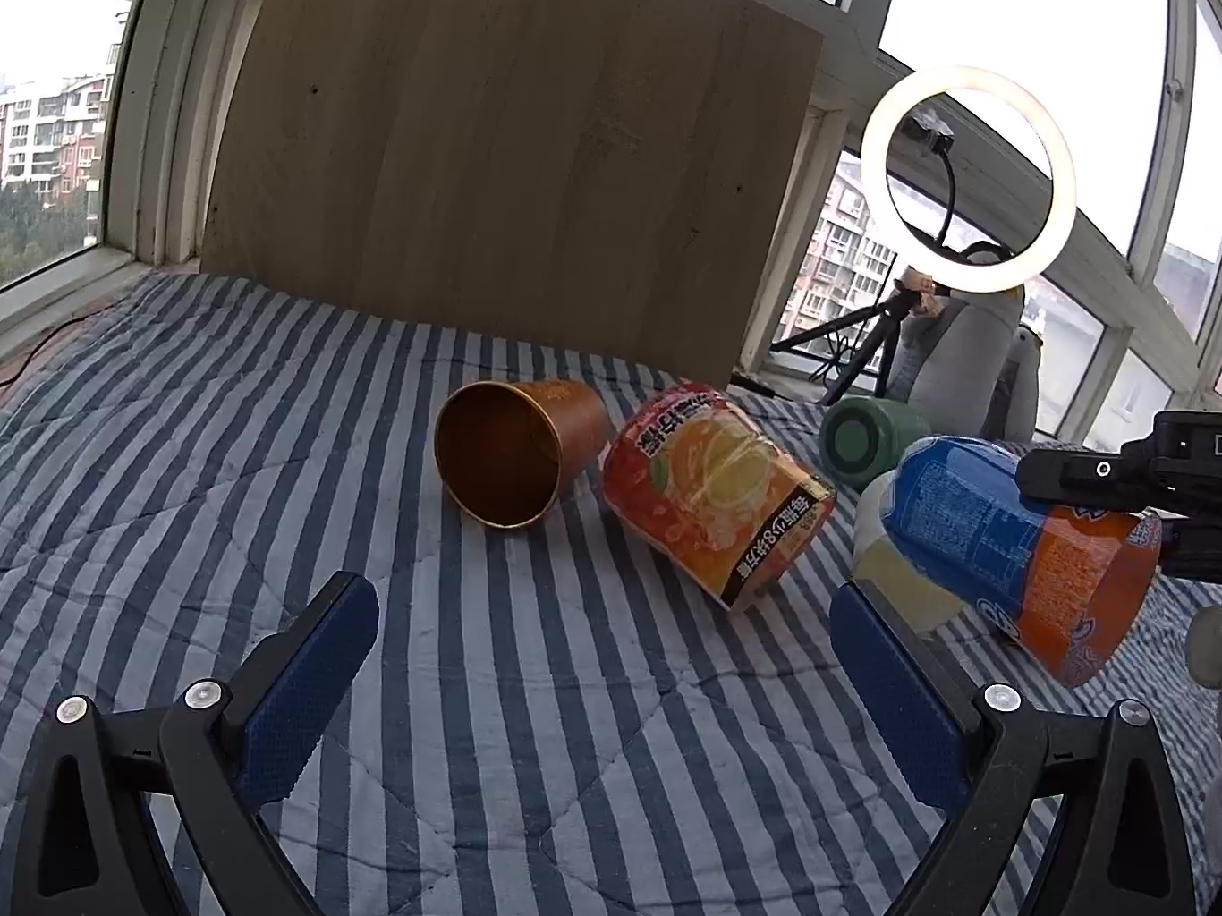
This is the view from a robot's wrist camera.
Numbering the items starting from the image's right edge, which gets number 1, the red-orange printed cup at x=717, y=500 or the copper cup at x=513, y=456?
A. the red-orange printed cup B. the copper cup
A
For someone facing the lens head-on, which arm, left or right, would have to reach across their body to touch the striped cloth at x=156, y=519?
A. left B. right
A
